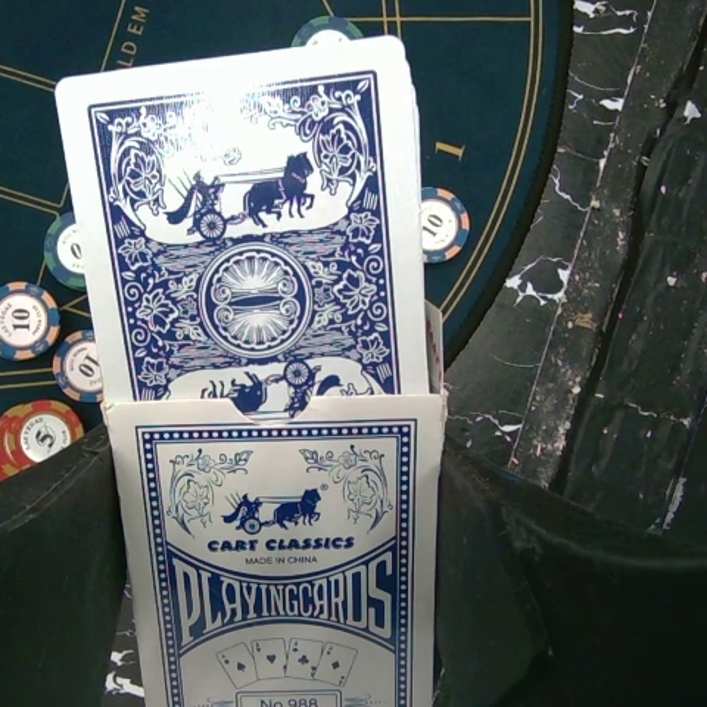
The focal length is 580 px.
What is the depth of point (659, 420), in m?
0.336
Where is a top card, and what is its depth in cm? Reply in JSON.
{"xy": [246, 205], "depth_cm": 10.7}
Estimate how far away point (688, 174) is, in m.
0.332
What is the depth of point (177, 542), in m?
0.070
